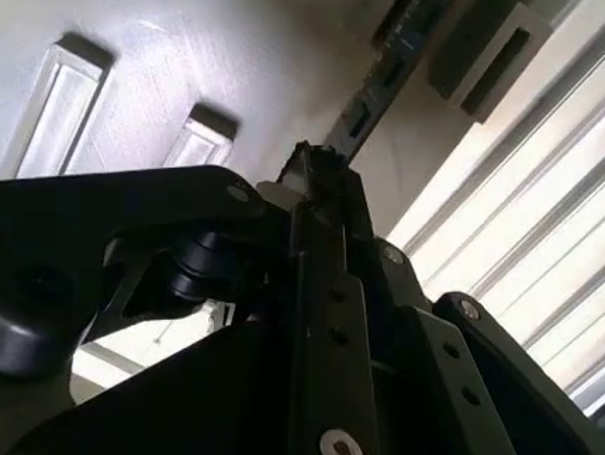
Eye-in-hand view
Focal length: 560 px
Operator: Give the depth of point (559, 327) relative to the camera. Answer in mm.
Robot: Depth: 254 mm.
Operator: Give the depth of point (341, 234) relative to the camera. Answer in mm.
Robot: Depth: 118 mm.
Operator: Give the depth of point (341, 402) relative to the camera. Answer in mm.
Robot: Depth: 70 mm.
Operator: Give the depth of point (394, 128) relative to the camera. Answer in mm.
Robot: Depth: 198 mm.
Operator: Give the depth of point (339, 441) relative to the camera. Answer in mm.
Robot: Depth: 65 mm.
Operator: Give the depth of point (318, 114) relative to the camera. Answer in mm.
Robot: Depth: 194 mm.
